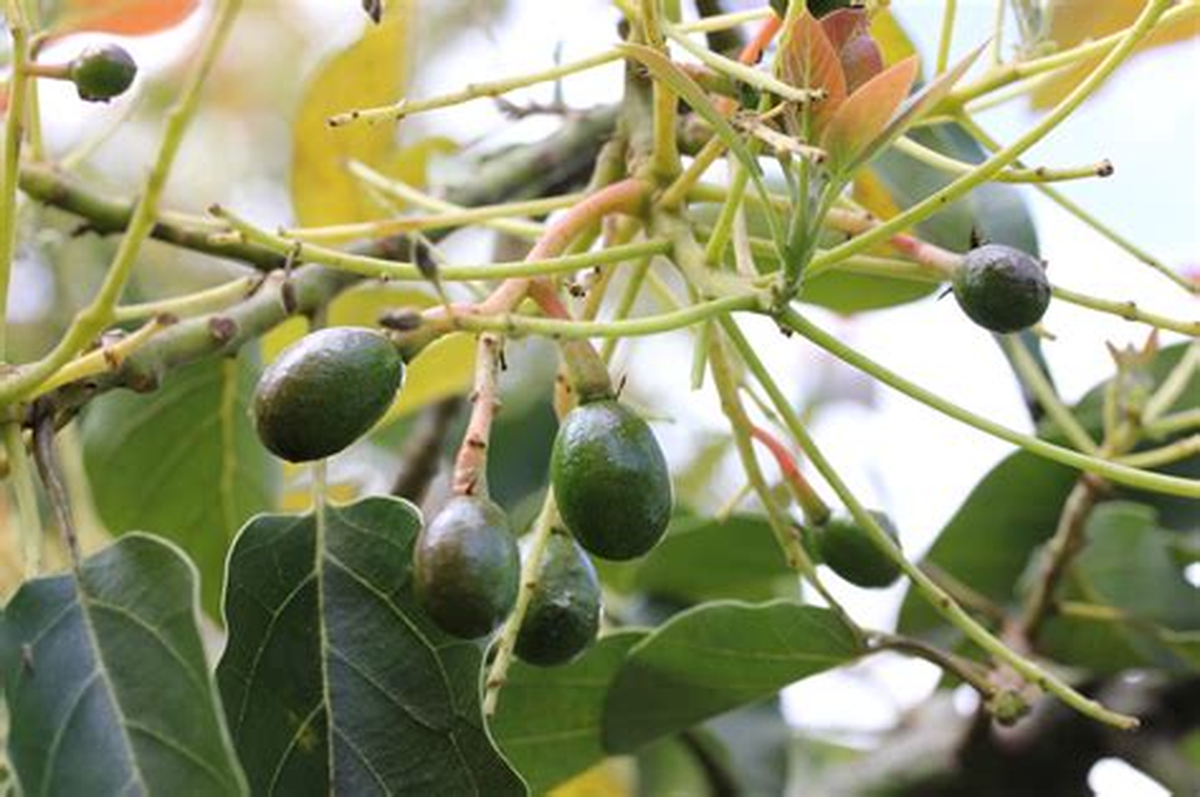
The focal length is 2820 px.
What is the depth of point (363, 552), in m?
0.567
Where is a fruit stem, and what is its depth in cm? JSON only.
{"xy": [905, 562], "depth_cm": 56.3}
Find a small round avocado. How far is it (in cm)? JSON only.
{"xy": [611, 481], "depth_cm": 50.2}
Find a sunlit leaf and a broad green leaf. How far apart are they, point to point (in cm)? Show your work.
Sunlit leaf: at (183, 461), depth ≈ 75.8 cm
Broad green leaf: at (720, 666), depth ≈ 64.7 cm
Offset in the image plane ≈ 14.7 cm
Depth offset = 75.8 - 64.7 = 11.1 cm
Distance = √(offset in the image plane² + depth offset²) = √(14.7² + 11.1²) = 18.4 cm
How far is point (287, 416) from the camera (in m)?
0.501
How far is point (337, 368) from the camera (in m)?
0.499
